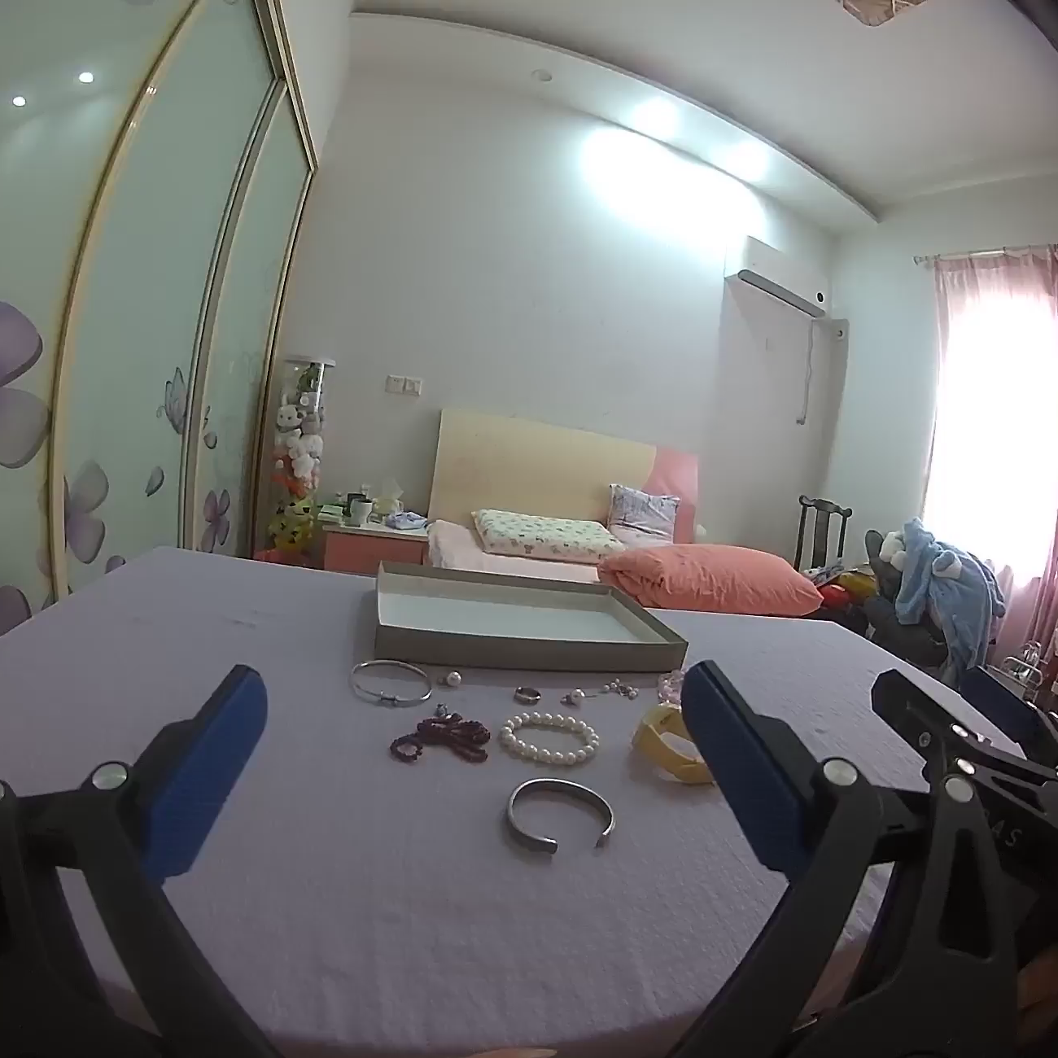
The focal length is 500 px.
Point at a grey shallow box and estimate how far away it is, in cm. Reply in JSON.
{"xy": [430, 615], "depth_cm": 57.0}
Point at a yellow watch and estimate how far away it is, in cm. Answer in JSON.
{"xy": [666, 718], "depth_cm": 35.2}
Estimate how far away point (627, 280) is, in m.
2.468
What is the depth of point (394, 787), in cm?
27.6
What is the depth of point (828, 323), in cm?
273.8
